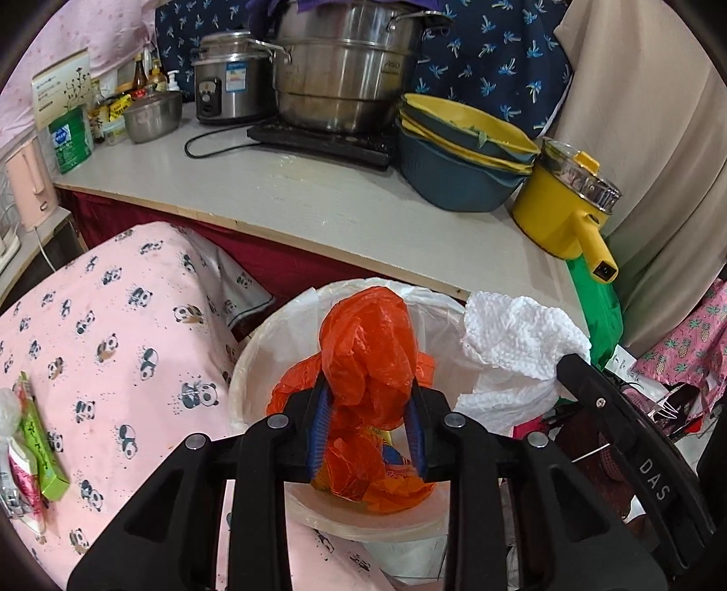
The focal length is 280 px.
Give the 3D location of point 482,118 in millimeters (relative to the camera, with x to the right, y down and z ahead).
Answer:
(225, -338, 422)

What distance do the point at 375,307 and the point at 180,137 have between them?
2.365 ft

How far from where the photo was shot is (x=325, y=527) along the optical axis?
0.475 ft

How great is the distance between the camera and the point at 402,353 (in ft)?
0.328

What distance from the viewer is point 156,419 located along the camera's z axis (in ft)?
0.579

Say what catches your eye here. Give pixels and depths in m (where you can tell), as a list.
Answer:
- crumpled orange plastic bag (368, 346): 0.097 m
- white-lined trash bin (273, 355): 0.256 m
- yellow electric pot (559, 205): 0.338 m
- pink panda-print cloth (114, 328)
- towel (514, 337): 0.145 m
- grey counter (318, 200): 0.365 m

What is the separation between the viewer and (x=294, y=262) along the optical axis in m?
0.475

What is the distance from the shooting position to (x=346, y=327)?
0.335ft

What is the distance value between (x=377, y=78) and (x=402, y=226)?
269 mm

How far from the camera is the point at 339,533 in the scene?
143 mm

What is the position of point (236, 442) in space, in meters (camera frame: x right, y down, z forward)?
(-0.040, 0.046, 0.073)

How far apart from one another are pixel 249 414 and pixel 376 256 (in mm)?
207

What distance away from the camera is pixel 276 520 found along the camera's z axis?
0.043 m

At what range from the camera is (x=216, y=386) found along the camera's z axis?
213 millimetres

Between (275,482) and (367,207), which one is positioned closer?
(275,482)

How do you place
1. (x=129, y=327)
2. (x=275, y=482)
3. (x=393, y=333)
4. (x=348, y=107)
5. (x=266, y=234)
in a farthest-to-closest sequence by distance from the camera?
(x=348, y=107), (x=266, y=234), (x=129, y=327), (x=393, y=333), (x=275, y=482)

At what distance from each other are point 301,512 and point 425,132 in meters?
0.435

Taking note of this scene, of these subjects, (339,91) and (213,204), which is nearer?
(213,204)
